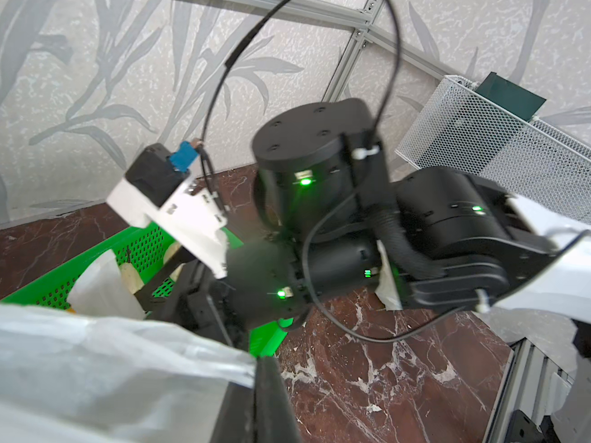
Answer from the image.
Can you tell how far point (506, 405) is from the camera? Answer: roughly 65.1 cm
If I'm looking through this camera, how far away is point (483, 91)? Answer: roughly 67.6 cm
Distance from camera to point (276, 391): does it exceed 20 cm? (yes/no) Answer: no
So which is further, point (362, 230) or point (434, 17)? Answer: point (434, 17)
